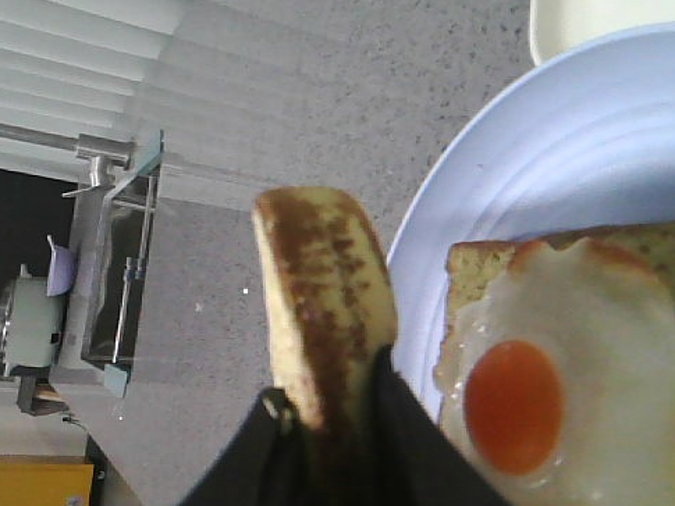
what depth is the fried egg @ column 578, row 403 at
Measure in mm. 173 mm
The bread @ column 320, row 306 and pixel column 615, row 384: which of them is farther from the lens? pixel column 615, row 384
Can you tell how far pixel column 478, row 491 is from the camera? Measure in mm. 80 mm
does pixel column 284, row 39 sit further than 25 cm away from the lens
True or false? true
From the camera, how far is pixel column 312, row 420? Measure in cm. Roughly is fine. 9 cm
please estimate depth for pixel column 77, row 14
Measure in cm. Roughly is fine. 99 cm
